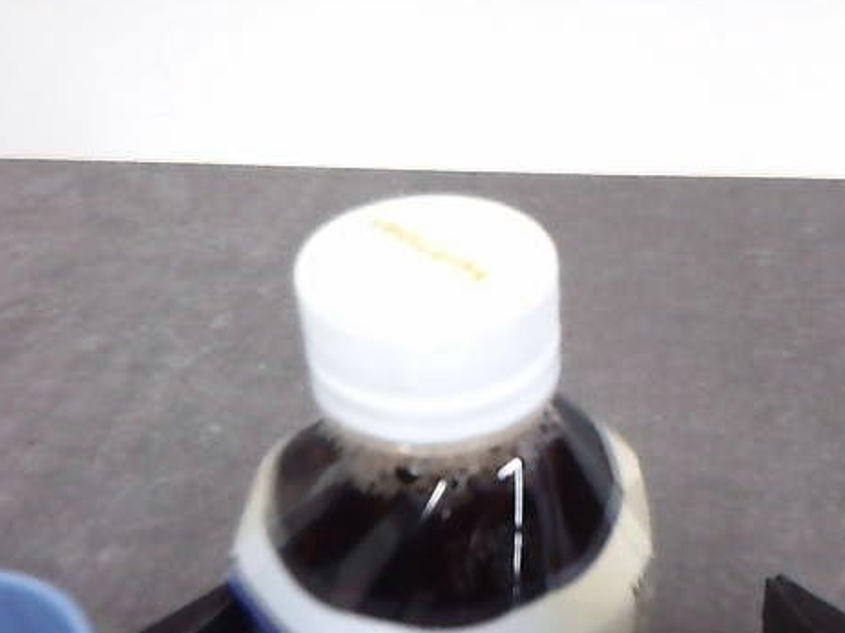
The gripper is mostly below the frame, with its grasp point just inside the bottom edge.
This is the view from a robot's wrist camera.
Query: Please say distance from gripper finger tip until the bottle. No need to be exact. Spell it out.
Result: twenty-eight millimetres
